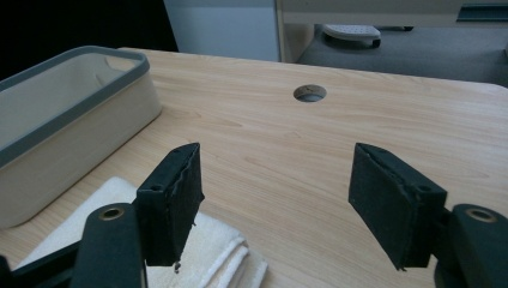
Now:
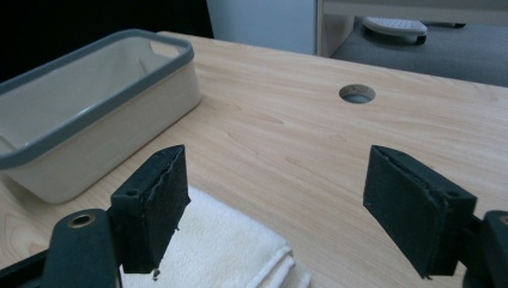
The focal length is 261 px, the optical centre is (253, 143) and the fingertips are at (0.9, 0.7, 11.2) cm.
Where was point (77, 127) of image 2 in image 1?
[29, 144]
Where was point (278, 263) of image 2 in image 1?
[231, 253]
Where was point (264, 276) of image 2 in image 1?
[218, 267]
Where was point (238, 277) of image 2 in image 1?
[193, 271]
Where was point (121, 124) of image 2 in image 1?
[77, 138]
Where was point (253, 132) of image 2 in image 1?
[213, 137]
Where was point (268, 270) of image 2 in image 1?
[222, 261]
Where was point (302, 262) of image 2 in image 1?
[260, 253]
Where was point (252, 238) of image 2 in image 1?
[206, 233]
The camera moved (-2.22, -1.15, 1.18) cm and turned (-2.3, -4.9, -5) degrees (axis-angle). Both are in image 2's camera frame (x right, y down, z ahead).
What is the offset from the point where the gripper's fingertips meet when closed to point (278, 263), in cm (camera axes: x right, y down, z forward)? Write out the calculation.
Same point in image 1: (231, 253)
Lens distortion: small
Corrected for the turn = (231, 253) rotated by (2.3, 4.9, 5) degrees = (245, 239)
Disparity in x = 245 − 278 = -33 px
Pixels from centre = 245 − 253 = -8 px
Depth = (focal length × move right − pixels from centre × move ahead) / disparity = (261 × (-2.22) − (-8) × 1.18) / (-33) = (-579.42 − (-9.44)) / (-33) = -569.98 / (-33) = 17.3 cm
Right of the camera = (x − centre x) × depth / focal length = (278 − 253) × 17.3 / 261 = 1.7 cm
Down from the camera = (y − centre y) × depth / focal length = (263 − 143) × 17.3 / 261 = 8.0 cm
Offset = (right, down, depth) − fingertips = (1.7, 8.0, 17.3) − (0.9, 0.7, 11.2) = (0.8, 7.3, 6.1) cm
Would closing now pinch that exact spot? no
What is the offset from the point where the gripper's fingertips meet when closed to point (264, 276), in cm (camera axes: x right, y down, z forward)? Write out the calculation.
Same point in image 1: (218, 267)
Lens distortion: small
Corrected for the turn = (218, 267) rotated by (2.3, 4.9, 5) degrees = (231, 251)
Disparity in x = 231 − 264 = -33 px
Pixels from centre = 231 − 253 = -22 px
Depth = (focal length × move right − pixels from centre × move ahead) / disparity = (261 × (-2.22) − (-22) × 1.18) / (-33) = (-579.42 − (-25.96)) / (-33) = -553.46 / (-33) = 16.8 cm
Right of the camera = (x − centre x) × depth / focal length = (264 − 253) × 16.8 / 261 = 0.7 cm
Down from the camera = (y − centre y) × depth / focal length = (276 − 143) × 16.8 / 261 = 8.6 cm
Offset = (right, down, depth) − fingertips = (0.7, 8.6, 16.8) − (0.9, 0.7, 11.2) = (-0.2, 7.9, 5.6) cm
Would closing now pinch that exact spot? no
